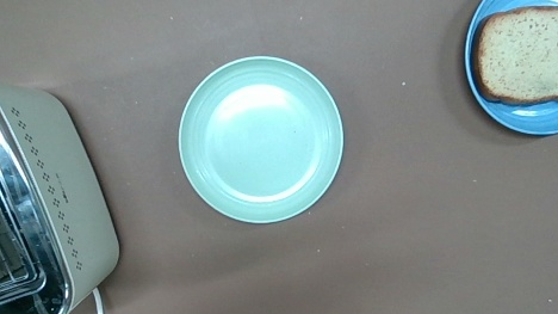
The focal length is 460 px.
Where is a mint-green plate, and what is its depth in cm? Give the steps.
Location: (260, 129)
Edges: (187, 103), (333, 176)
Apparent span = √((333 - 187)² + (176 - 103)²) = 163 px
Physical span ≈ 19.9 cm
Depth = focal length · physical span / apparent span = 460 · 19.9 / 163 = 56.2 cm
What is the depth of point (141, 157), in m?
0.589
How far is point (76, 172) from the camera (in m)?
0.524
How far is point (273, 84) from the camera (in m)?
0.562
